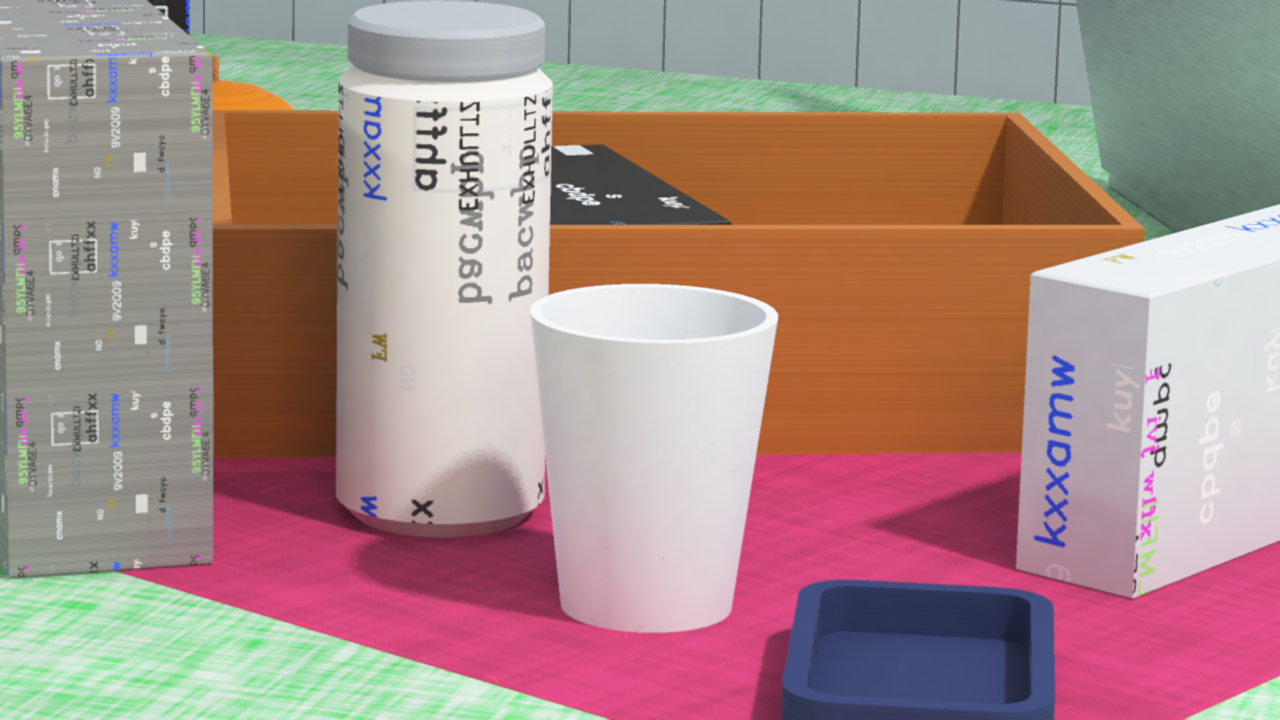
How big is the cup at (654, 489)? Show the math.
True span ~ 10.3 cm
Opposite edges: (654, 285), (654, 632)
Span in pixels = 632 - 285 = 347 px
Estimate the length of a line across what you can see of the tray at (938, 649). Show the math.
True span ~ 7.1 cm
Opposite edges: (788, 649), (1054, 649)
Span in pixels = 1054 - 788 = 266 px
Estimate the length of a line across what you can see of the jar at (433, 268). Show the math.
True span ~ 6.3 cm
Opposite edges: (337, 268), (548, 269)
Span in pixels = sqrt((548 - 337)**2 + (269 - 268)**2) = 211 px
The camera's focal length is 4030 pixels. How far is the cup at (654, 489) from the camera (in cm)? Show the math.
Distance from the camera = focal length * true span / span in pixels = 4030 * 10.3 / 347 = 119.6 cm
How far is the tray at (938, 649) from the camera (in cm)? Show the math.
Distance from the camera = focal length * true span / span in pixels = 4030 * 7.1 / 266 = 107.6 cm
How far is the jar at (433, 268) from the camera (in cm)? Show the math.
Distance from the camera = focal length * true span / span in pixels = 4030 * 6.3 / 211 = 120.3 cm
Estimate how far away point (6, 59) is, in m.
1.12
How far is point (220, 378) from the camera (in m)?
1.28
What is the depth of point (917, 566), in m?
1.19
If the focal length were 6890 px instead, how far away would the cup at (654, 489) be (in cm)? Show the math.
Distance from the camera = focal length * true span / span in pixels = 6890 * 10.3 / 347 = 204.5 cm
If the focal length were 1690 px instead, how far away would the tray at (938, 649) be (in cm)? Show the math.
Distance from the camera = focal length * true span / span in pixels = 1690 * 7.1 / 266 = 45.1 cm
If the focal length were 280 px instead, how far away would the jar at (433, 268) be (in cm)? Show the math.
Distance from the camera = focal length * true span / span in pixels = 280 * 6.3 / 211 = 8.4 cm
